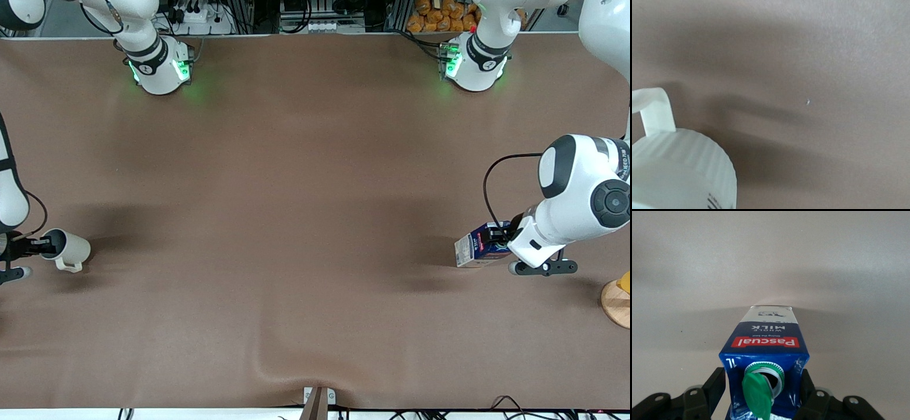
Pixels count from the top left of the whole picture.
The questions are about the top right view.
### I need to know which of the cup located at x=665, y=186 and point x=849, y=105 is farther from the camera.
point x=849, y=105

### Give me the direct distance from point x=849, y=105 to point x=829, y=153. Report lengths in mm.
about 36 millimetres

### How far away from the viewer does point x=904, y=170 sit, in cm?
about 21.5 centimetres

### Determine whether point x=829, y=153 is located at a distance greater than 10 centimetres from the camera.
yep

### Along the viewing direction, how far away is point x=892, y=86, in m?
about 0.202 metres

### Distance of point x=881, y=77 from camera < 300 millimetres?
yep

